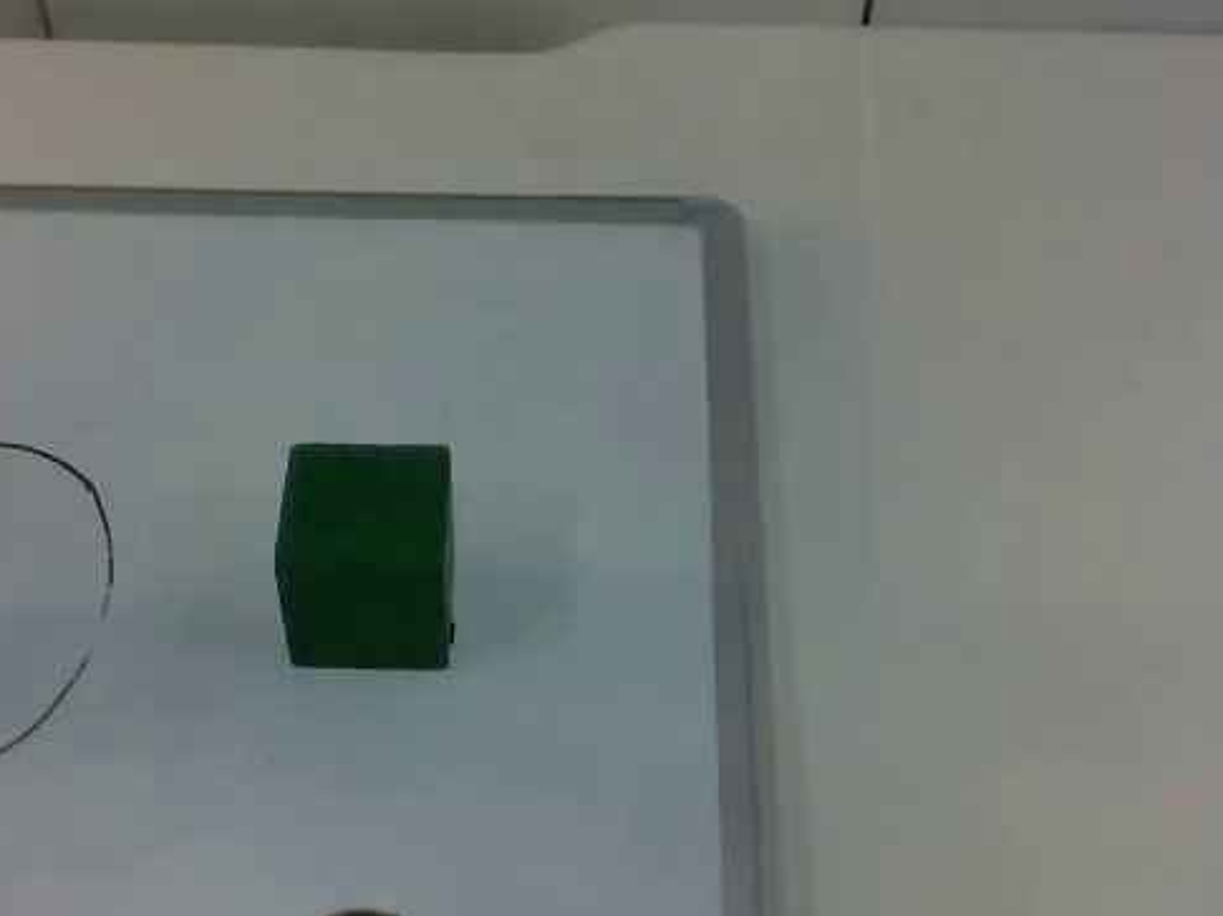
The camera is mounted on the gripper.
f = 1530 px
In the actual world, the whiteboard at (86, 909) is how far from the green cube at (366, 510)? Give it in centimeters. 13.5
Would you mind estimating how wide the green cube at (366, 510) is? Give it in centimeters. 5.0
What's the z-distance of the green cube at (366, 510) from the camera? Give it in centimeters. 43.9
